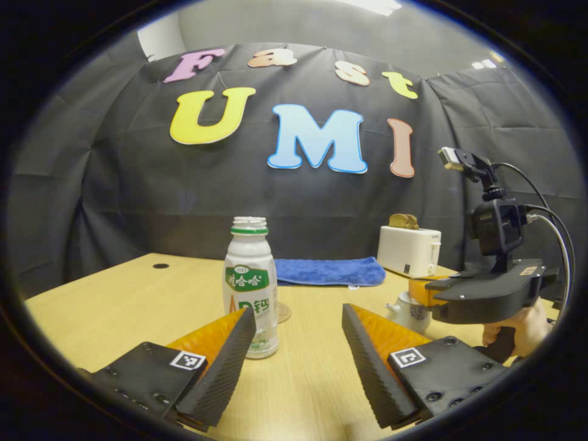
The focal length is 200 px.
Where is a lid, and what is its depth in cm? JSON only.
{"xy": [247, 225], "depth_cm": 19.5}
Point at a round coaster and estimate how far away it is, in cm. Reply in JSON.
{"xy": [283, 310], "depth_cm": 35.4}
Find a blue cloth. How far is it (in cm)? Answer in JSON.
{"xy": [359, 271], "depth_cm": 50.9}
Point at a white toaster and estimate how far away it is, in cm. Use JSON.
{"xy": [408, 250], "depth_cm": 51.9}
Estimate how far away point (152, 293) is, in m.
0.344
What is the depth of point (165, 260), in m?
0.605
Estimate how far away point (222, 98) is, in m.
0.619
